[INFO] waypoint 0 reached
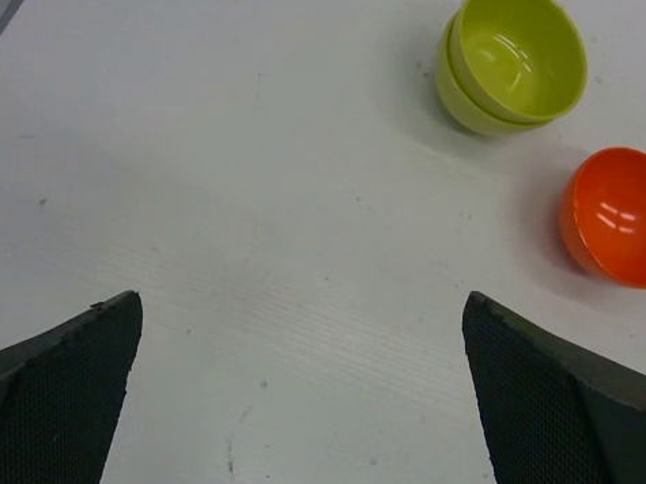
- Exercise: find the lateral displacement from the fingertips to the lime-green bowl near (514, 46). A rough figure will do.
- 167 millimeters right
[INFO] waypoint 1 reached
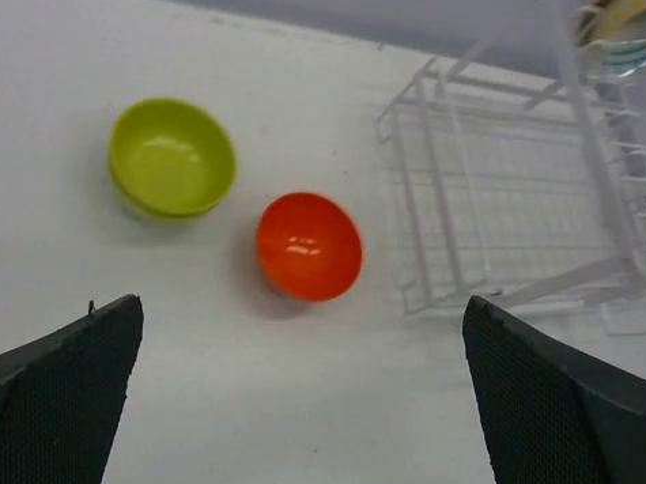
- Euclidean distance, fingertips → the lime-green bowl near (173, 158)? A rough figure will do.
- 408 millimeters
